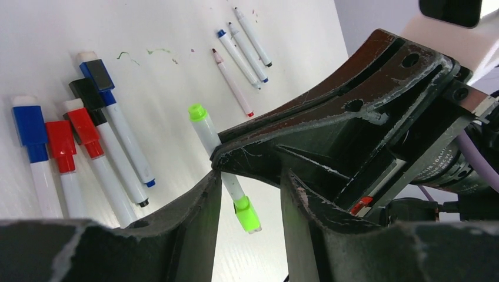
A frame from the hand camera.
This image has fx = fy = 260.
The camera sees the green cap at pixel [246, 214] at a depth of 172 millimetres.
The true width of the green cap at pixel [246, 214] is 13 millimetres.
From the look of it, the blue cap at pixel [28, 117] is 151 millimetres from the camera.
At its longest, the blue cap at pixel [28, 117] measures roughly 34 millimetres.
